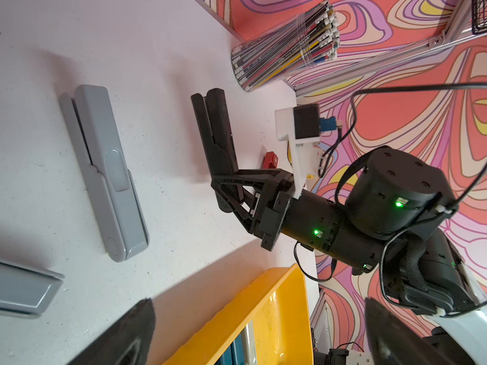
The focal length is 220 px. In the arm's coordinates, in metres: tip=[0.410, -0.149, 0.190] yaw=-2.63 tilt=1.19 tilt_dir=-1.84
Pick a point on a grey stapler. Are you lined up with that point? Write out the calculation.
Grey stapler: pixel (88, 113)
Going straight down, the gripper lands at: (73, 282)
Gap right in the picture ~ -0.024 m, after correcting for the viewing angle (in raw pixels, the point is right of the landing spot)
Gap up in the picture ~ 0.123 m
Picture right, in the arm's axes = (cos(yaw), sin(yaw)) = (cos(-2.63), sin(-2.63)) = (-0.872, -0.490)
Picture up, in the arm's axes = (-sin(yaw), cos(yaw)) = (0.490, -0.872)
Move = gap right * picture right + gap up * picture up = -0.024 * (-0.872, -0.490) + 0.123 * (0.490, -0.872) = (0.081, -0.095) m
Goal = tip + move = (0.410, -0.149) + (0.081, -0.095) = (0.491, -0.244) m
Distance to move = sqrt(0.081**2 + (-0.095)**2) = 0.125 m
Lined up (within 0.02 m)? 0.125 >= 0.02, so no
